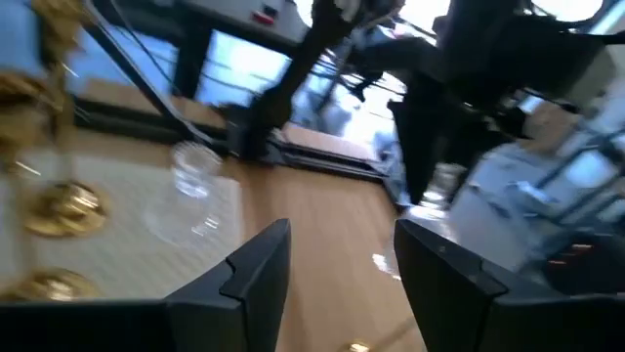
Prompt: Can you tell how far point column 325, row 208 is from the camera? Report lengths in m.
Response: 0.714 meters

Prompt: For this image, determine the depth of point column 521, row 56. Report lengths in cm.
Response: 20.1 centimeters

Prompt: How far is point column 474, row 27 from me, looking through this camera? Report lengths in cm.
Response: 21.7 centimeters

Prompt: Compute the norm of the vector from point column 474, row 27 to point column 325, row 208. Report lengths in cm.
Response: 53.4 centimeters

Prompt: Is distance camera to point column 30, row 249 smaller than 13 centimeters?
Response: no

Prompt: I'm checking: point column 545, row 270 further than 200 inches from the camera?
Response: no

